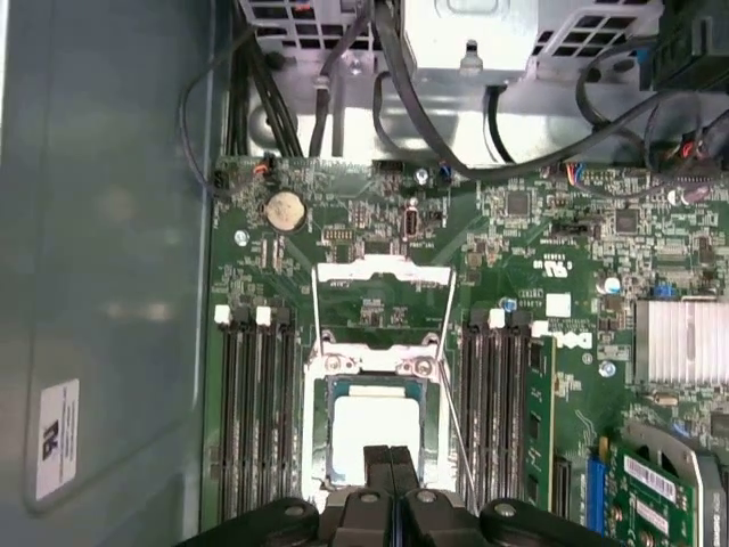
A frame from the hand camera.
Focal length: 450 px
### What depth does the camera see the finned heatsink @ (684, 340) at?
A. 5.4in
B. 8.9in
B.

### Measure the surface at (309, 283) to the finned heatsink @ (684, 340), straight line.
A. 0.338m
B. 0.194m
B.

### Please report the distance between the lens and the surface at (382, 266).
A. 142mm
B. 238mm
B.

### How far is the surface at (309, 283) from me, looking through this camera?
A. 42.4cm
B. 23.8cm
B.

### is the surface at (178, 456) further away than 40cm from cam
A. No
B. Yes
A.

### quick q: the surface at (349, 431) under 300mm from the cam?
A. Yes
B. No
A.

